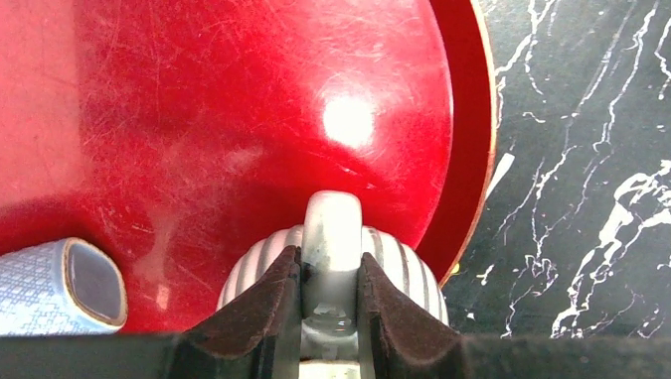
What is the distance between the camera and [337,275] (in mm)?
126

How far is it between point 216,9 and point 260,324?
0.138 m

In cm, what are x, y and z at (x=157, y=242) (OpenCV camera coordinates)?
(-9.1, 2.7, 21.9)

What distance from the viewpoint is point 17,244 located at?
0.686ft

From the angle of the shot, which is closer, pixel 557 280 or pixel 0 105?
pixel 0 105

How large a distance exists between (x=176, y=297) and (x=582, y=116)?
9.37 inches

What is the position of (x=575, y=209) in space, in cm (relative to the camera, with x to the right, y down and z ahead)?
(14.2, 1.2, 25.2)

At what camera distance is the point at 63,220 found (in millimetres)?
207

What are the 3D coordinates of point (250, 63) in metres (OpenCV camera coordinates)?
(-0.036, -0.053, 0.185)

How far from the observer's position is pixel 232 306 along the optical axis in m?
0.093

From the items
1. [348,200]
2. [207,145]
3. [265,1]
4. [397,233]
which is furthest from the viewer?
[397,233]

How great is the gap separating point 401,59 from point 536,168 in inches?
4.01

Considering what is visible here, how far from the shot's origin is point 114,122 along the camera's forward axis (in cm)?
18.9

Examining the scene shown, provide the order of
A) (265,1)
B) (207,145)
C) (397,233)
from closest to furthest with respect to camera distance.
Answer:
(265,1) < (207,145) < (397,233)

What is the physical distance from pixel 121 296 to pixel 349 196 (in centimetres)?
13.6

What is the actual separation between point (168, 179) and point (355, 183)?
0.090 meters

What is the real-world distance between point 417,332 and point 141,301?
0.664 ft

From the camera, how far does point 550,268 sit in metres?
0.272

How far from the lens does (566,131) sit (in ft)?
0.740

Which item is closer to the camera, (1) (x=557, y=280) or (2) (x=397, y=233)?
(2) (x=397, y=233)

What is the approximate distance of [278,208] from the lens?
0.720ft

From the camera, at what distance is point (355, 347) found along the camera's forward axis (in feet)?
0.421
